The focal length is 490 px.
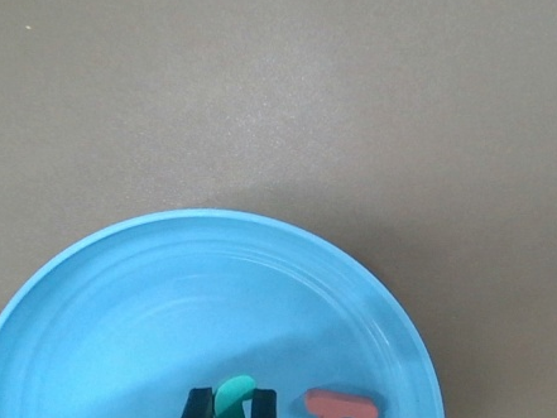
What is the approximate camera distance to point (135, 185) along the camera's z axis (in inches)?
8.47

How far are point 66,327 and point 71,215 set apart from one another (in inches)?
1.94

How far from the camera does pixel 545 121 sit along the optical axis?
0.224 meters

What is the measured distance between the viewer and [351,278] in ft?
0.654

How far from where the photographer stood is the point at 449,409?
8.83 inches

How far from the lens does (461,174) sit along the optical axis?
0.729ft

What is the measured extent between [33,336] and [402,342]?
156 mm

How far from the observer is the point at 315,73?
218 millimetres

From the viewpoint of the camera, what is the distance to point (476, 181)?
0.223 meters

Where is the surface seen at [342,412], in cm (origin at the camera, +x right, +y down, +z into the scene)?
(2.8, 8.9, 21.0)

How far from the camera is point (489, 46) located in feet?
0.727

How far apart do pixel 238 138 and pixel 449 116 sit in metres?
0.094

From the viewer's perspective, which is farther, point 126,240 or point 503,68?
point 503,68

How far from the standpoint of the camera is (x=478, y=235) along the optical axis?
0.223 metres

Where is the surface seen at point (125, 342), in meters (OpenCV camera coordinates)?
(-0.068, 0.059, 0.211)

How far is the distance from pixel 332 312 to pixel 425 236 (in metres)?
0.054

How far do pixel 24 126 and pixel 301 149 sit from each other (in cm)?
12.2

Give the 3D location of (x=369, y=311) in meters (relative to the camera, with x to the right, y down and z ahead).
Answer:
(0.038, 0.043, 0.203)

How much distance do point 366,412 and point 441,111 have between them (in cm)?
13.6
